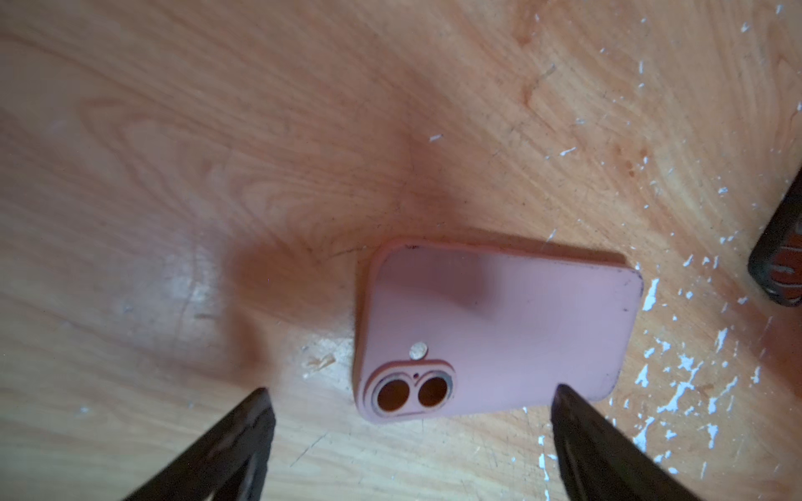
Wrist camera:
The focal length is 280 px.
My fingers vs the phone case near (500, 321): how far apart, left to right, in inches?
Right by 1.7 in

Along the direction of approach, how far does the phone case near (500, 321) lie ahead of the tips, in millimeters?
~37 mm

